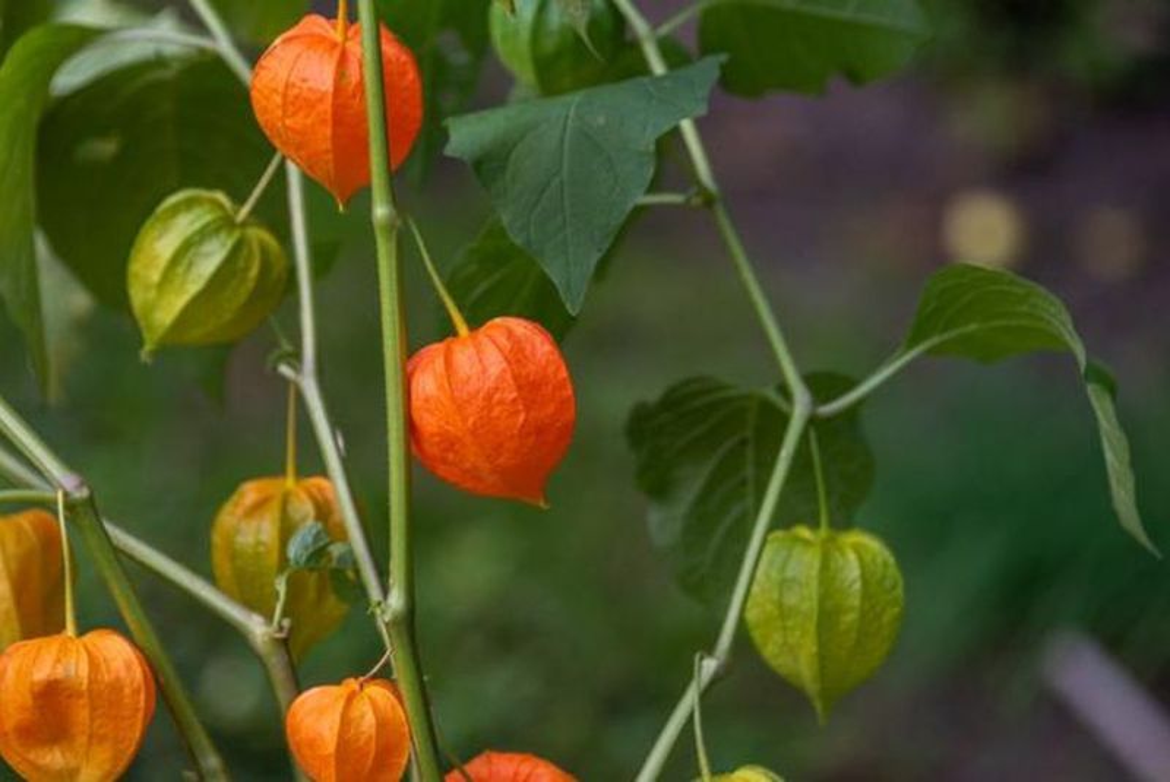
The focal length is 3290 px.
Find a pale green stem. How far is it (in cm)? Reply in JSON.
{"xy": [66, 570], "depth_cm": 83.3}
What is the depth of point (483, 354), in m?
0.819
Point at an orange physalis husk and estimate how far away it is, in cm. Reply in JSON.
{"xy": [334, 101], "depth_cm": 82.6}
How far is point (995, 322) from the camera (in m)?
0.962
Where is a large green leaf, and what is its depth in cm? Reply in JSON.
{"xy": [1015, 331], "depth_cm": 96.7}
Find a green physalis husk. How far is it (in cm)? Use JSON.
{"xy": [825, 610], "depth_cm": 91.1}
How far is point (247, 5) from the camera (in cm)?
106.0
